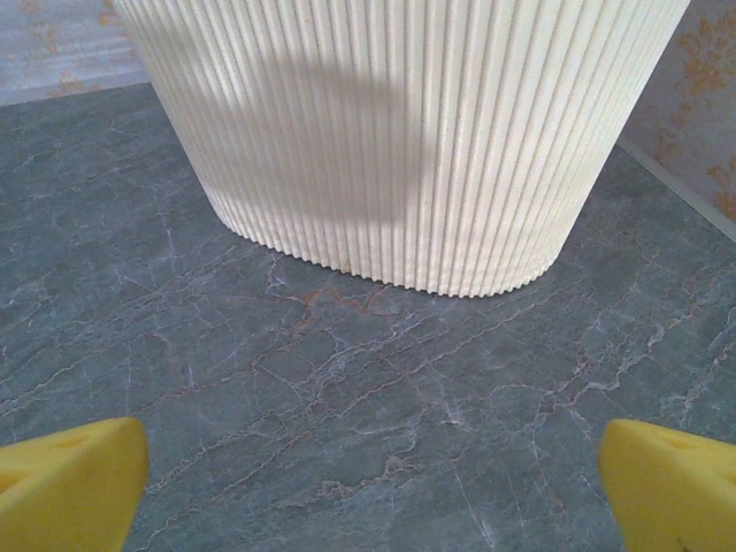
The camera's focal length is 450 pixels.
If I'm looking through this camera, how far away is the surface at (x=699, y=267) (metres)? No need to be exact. I'd say 0.21 m.
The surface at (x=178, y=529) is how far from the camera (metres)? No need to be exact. Close to 0.15 m.
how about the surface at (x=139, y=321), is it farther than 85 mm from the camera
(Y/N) Y
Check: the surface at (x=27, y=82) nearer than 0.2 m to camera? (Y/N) N
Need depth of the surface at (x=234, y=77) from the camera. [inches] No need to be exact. I'd say 6 in.
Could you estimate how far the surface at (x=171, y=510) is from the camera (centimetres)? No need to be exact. Close to 15 cm.
